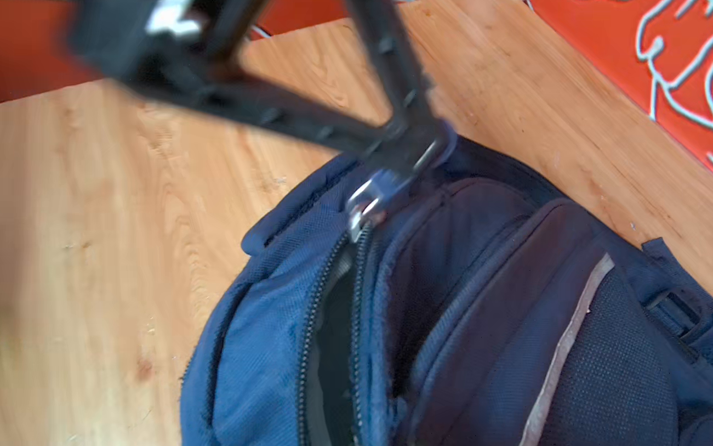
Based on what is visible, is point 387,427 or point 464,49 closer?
point 387,427

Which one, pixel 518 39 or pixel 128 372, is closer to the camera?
pixel 128 372

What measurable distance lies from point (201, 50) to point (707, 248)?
464 mm

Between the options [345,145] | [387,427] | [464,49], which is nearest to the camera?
[387,427]

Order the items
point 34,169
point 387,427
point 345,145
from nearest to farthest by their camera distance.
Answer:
1. point 387,427
2. point 345,145
3. point 34,169

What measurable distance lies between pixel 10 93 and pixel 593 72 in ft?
2.40

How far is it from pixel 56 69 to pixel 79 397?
39.2 cm

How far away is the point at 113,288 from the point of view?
0.33m

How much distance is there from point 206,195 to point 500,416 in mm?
339

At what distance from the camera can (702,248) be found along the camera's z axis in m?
0.34

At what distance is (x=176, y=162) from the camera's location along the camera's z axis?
1.339 feet

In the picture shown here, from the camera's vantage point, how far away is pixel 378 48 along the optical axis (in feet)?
0.32

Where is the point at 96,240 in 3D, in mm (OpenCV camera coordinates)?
(-236, 17, 359)

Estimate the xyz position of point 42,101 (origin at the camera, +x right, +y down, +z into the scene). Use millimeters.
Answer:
(-350, -125, 457)

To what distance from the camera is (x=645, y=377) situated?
0.20m

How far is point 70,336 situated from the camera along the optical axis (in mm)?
313

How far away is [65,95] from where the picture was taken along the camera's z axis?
1.519 feet

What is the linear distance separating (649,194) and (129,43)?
0.47m

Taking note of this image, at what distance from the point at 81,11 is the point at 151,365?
0.28m

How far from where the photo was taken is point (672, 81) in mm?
428

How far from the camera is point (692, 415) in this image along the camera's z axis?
21.4cm

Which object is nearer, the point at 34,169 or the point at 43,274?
the point at 43,274

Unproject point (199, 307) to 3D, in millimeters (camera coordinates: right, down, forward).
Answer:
(-131, 68, 322)
